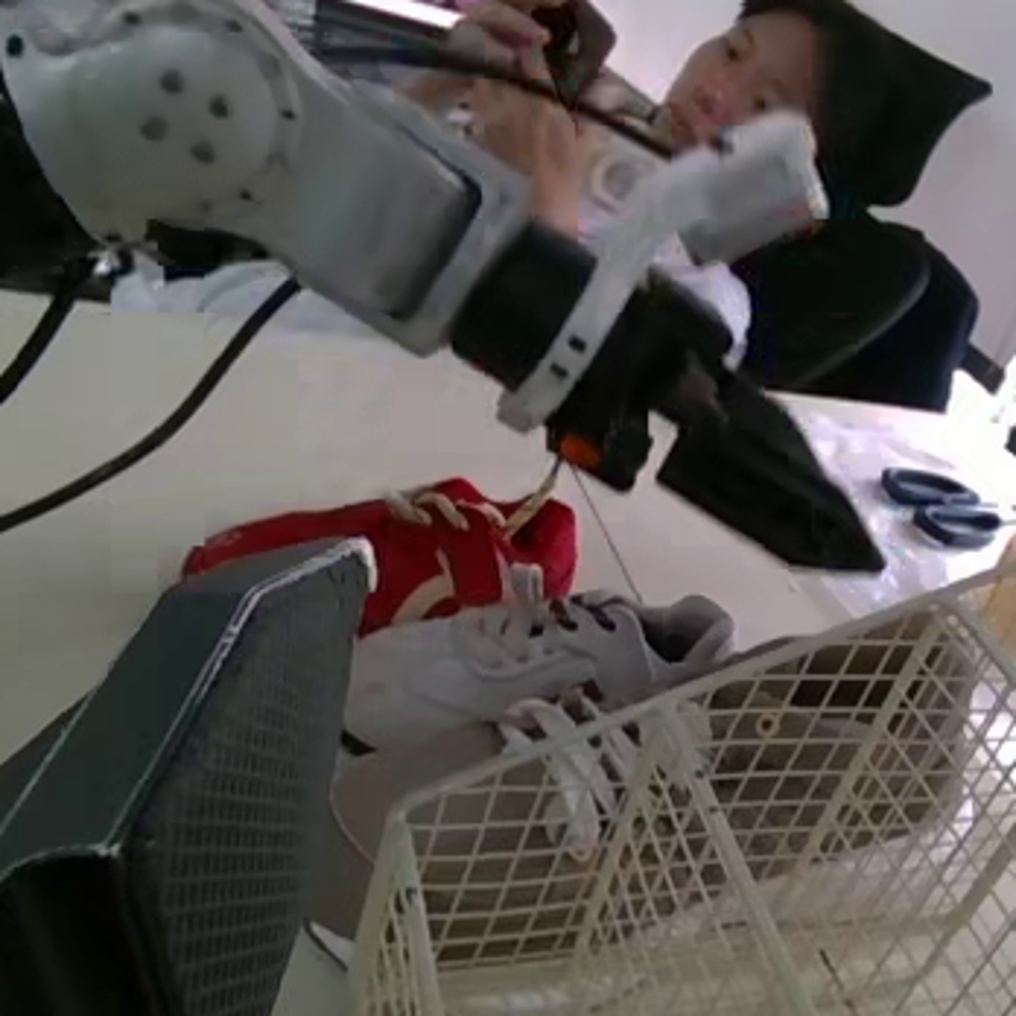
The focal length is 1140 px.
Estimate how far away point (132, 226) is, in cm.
30.3
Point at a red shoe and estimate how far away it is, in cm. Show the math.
Location: (448, 544)
Edges: (371, 499), (393, 623)
Size in pixels = √((393 - 371)² + (623 - 499)²) = 126 px
Real size ≈ 5.2 cm
Depth = focal length · real size / size in pixels = 1140 · 5.2 / 126 = 47.0 cm
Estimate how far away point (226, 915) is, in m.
0.070
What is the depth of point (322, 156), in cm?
30.2
